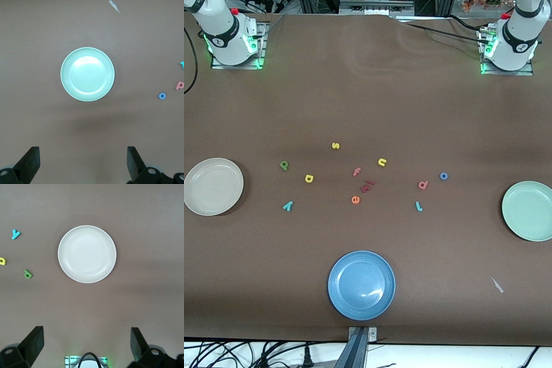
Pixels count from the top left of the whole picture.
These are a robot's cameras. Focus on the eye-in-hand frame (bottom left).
**Question:** The beige plate @ x=87, y=253 is to the right of the end effector, true? Return a boolean.
**Answer:** false

**Question:** on the wrist cam picture how far up or down is the beige plate @ x=87, y=253 from where the fingers aim
**Answer:** up 0.097 meters

**Question:** How much more forward travel do the fingers need to be level with the beige plate @ x=87, y=253?
**Answer:** roughly 0.375 meters

